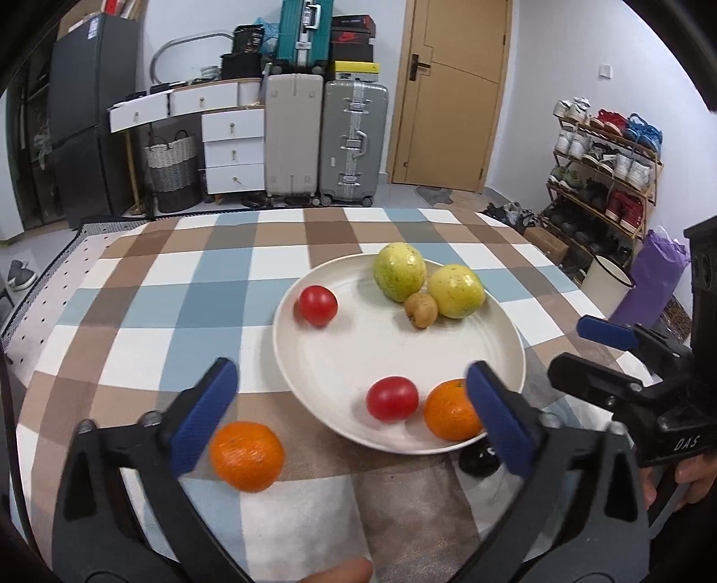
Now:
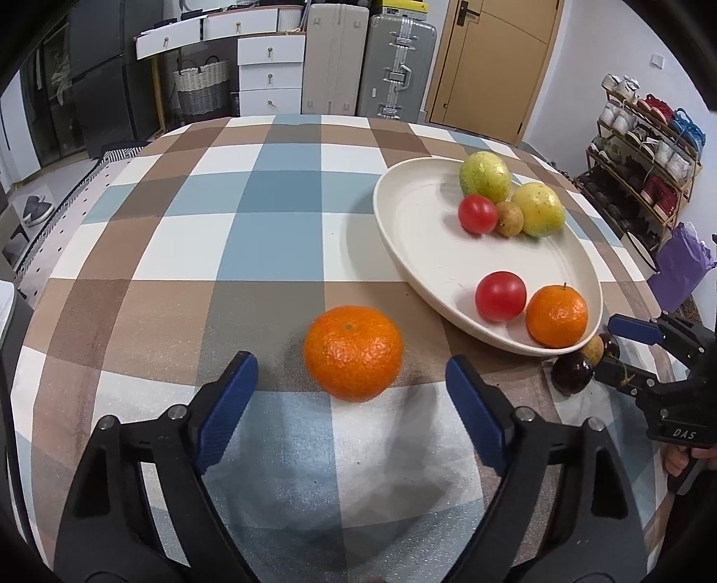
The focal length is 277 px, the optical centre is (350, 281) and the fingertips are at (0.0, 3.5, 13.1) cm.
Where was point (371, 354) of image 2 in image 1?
[250, 461]
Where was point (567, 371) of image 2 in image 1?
[474, 457]
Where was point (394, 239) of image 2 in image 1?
[289, 357]
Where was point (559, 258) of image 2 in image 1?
[485, 334]
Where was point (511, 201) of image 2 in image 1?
[426, 290]
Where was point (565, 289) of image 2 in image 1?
[462, 383]
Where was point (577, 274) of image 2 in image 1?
[503, 347]
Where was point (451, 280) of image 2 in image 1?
[351, 385]
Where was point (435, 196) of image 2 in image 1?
[350, 295]
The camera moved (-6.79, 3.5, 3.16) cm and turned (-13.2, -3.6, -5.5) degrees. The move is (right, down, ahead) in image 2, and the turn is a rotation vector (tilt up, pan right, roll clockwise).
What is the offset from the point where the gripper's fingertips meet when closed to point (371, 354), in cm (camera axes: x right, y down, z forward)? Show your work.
Match in image 1: (250, 461)
Lens distortion: too large to triangulate
Depth ≈ 12.0 cm
Right of the camera = (x - centre x) × depth / focal length = (371 - 350) × 12.0 / 277 = 0.9 cm
Down from the camera = (y - centre y) × depth / focal length = (354 - 281) × 12.0 / 277 = 3.2 cm
Offset = (right, down, depth) - fingertips = (0.9, 3.2, 12.0) - (0.0, 3.5, 13.1) = (0.9, -0.3, -1.1) cm
If I closed now, would that point be between the fingertips? yes
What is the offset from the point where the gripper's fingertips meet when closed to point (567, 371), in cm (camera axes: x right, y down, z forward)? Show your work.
Match in image 1: (474, 457)
Lens distortion: too large to triangulate
Depth ≈ 14.2 cm
Right of the camera ≈ 15.2 cm
Down from the camera ≈ 6.4 cm
Offset = (right, down, depth) - fingertips = (15.2, 6.4, 14.2) - (0.0, 3.5, 13.1) = (15.2, 2.9, 1.1) cm
If I closed now, would that point be between the fingertips? no
